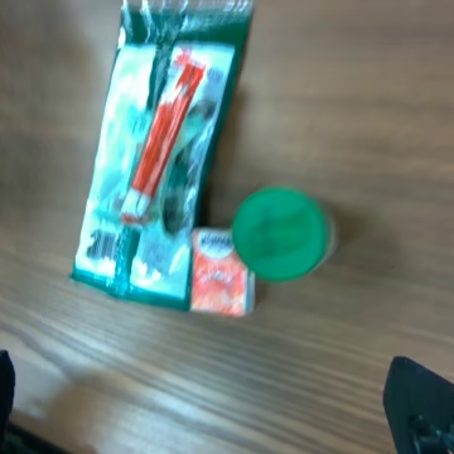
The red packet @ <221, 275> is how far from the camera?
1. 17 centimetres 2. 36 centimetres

2. 36 centimetres

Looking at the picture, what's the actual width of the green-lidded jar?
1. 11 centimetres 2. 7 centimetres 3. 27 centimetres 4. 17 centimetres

2. 7 centimetres

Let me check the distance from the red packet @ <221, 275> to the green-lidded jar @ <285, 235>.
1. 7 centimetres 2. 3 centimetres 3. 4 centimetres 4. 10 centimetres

4. 10 centimetres

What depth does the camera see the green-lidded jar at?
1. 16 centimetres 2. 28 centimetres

2. 28 centimetres

